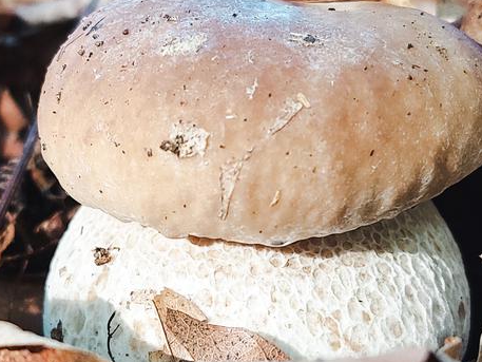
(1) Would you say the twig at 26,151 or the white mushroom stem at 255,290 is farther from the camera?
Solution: The twig, I'd say.
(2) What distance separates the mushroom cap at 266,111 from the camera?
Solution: It's 12.3 cm away.
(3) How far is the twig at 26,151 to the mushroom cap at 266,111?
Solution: I'd say 5.6 cm.
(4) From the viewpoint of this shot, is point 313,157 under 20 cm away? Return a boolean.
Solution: True
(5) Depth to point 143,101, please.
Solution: It's 12.7 cm away.
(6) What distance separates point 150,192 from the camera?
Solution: Point 150,192 sits about 12.8 cm away.
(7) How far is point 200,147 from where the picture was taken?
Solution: Depth: 12.4 cm.
